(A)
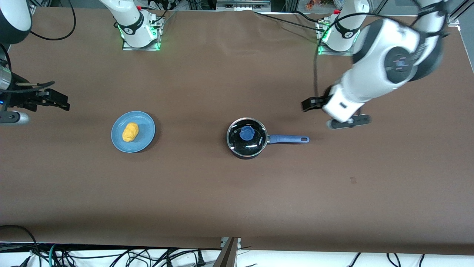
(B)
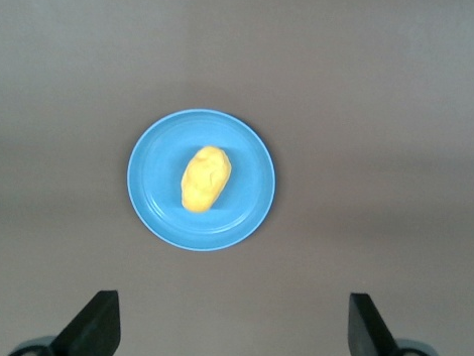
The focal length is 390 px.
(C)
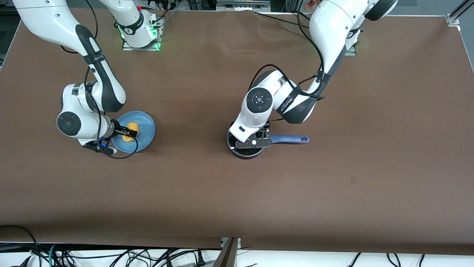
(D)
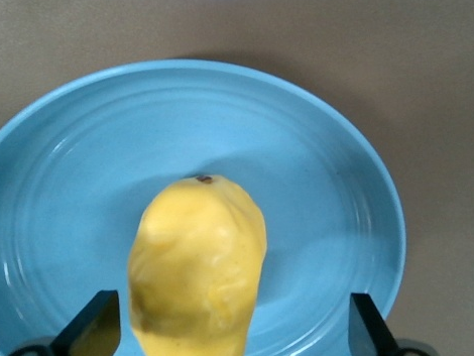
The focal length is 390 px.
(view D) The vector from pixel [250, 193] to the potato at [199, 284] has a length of 59 mm.
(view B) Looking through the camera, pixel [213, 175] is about 492 mm away.
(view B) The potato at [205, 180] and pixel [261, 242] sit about 146 mm from each other.
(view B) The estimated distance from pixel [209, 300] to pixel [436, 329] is 356 mm.
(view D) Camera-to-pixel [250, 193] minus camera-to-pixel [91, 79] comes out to 40 mm.
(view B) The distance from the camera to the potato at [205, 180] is 492 mm.
